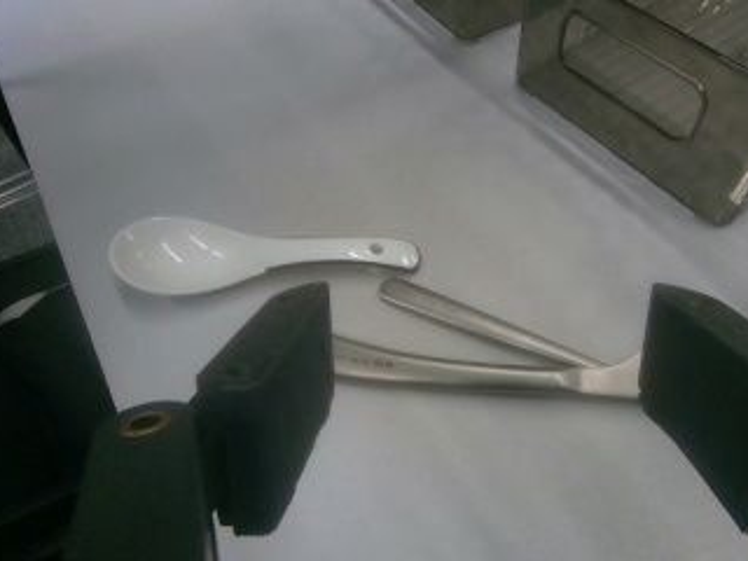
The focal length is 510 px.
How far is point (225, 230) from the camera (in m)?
0.239
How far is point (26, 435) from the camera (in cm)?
22.3
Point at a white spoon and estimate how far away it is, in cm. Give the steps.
Position in the image: (174, 255)
Edge pixels: (111, 255), (417, 255)
Apparent size = 417 - 111 = 306 px
Real size ~ 13.3 cm
Depth = focal length * real size / apparent size = 510 * 13.3 / 306 = 22.2 cm
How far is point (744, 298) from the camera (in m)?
0.227
